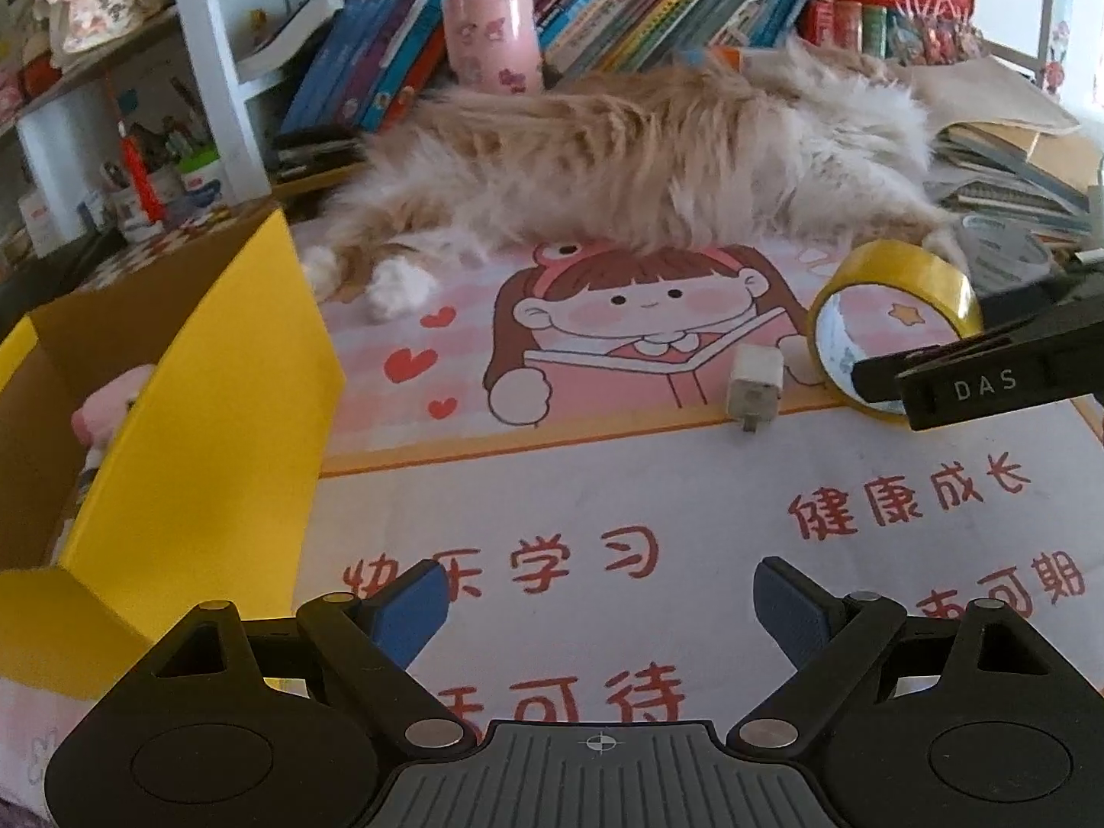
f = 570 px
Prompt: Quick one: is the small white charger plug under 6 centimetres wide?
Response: Yep.

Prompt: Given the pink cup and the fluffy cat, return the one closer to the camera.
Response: The fluffy cat.

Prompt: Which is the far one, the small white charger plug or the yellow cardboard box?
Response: The small white charger plug.

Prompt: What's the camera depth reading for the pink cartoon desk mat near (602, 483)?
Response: Roughly 25.5 centimetres.

